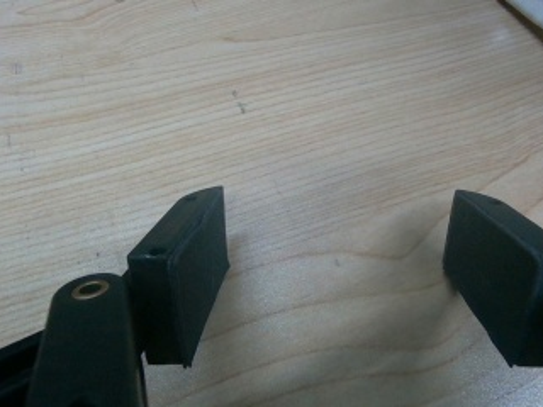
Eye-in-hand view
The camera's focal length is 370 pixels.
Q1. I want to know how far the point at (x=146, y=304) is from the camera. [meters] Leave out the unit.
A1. 0.069

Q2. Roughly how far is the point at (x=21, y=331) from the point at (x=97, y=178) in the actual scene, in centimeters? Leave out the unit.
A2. 4.8

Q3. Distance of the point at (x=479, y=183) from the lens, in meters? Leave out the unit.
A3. 0.114

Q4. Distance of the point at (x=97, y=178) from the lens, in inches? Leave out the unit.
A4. 4.9

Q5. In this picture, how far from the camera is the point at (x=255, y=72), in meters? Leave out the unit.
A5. 0.143

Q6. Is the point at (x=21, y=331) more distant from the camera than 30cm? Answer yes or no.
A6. no

